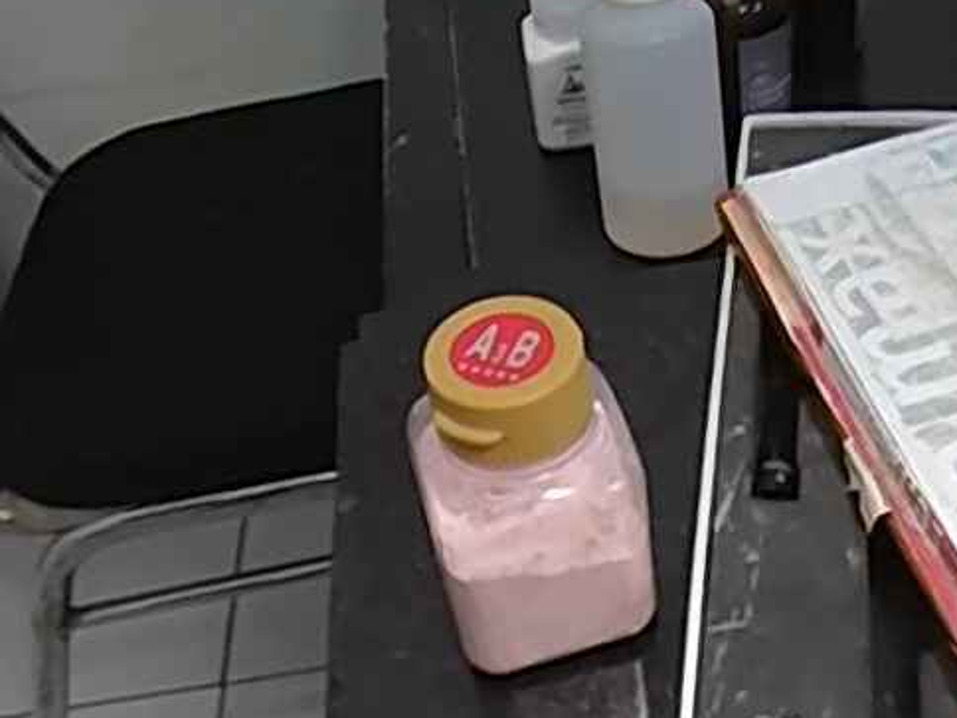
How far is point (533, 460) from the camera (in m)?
0.23
